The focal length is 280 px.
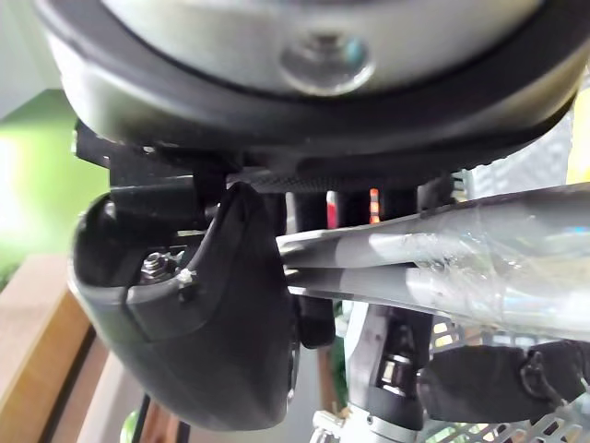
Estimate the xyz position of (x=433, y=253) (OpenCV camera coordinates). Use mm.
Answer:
(33, 7, 68)

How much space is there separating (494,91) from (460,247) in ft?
0.11

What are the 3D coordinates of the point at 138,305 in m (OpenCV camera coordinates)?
(-0.027, 0.013, 0.047)

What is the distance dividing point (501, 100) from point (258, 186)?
0.179ft

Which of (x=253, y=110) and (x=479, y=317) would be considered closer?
(x=253, y=110)

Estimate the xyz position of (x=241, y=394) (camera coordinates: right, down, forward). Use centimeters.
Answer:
(-1.5, 4.2, 7.0)

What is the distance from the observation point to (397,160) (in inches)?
2.37

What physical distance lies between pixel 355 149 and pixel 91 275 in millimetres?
57

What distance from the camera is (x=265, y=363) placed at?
0.07 meters

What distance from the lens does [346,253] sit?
83 mm

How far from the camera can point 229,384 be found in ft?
0.22

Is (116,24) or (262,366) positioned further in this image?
(262,366)

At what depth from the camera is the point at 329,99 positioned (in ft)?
0.16

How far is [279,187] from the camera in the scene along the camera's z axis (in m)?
0.07

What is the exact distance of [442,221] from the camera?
0.07m

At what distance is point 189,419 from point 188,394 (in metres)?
0.01

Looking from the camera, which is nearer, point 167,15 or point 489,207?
point 167,15

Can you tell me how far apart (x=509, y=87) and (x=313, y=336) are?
3.95 inches

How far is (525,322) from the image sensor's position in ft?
0.21

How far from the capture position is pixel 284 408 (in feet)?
0.29

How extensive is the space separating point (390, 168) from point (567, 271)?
4.2 centimetres
